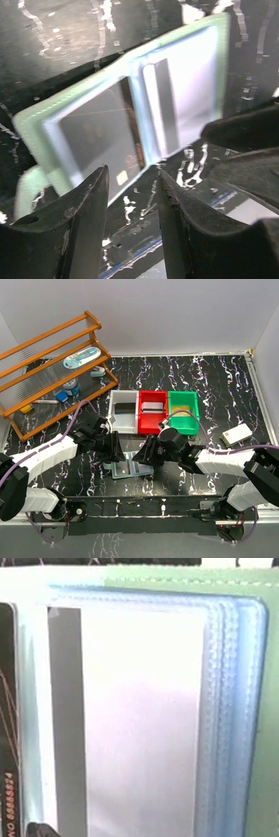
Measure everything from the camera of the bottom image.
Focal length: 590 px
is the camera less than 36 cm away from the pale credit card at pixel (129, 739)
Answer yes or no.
yes
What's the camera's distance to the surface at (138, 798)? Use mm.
154 mm.
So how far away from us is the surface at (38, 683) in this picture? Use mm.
Roughly 170 mm from the viewpoint.
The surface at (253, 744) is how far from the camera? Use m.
Looks like 0.134 m.
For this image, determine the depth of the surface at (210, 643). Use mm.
Maybe 134 mm.
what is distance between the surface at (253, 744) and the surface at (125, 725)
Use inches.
Roughly 1.3 in in a straight line.
